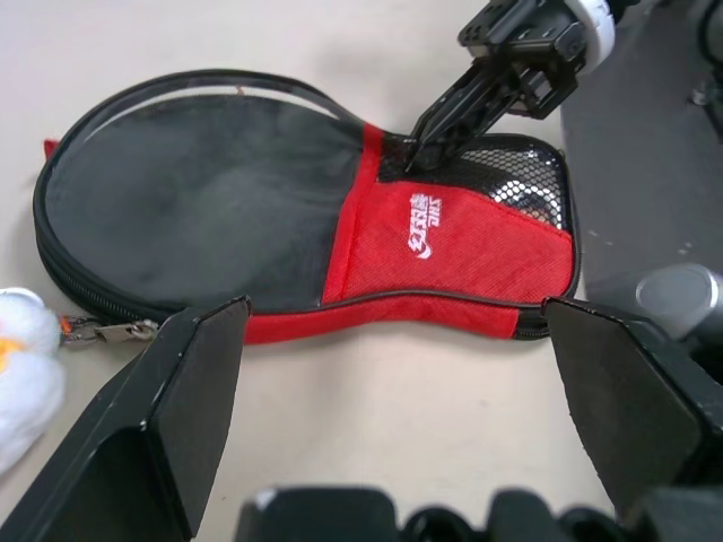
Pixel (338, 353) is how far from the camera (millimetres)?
The distance from the camera to pixel (338, 353) is 209 mm.
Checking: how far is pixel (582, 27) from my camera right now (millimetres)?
The depth of pixel (582, 27) is 204 mm.
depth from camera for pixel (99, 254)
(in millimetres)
The photo places pixel (99, 254) at a depth of 197 mm.
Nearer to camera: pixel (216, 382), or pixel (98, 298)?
Depth-wise, of pixel (216, 382) and pixel (98, 298), the nearer is pixel (216, 382).
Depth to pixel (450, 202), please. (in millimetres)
The photo places pixel (450, 202) at a depth of 229 mm.
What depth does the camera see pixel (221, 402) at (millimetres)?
The photo places pixel (221, 402) at a depth of 83 mm.
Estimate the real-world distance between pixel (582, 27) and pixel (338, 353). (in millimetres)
Pixel (582, 27) and pixel (338, 353) sit about 189 mm from each other.
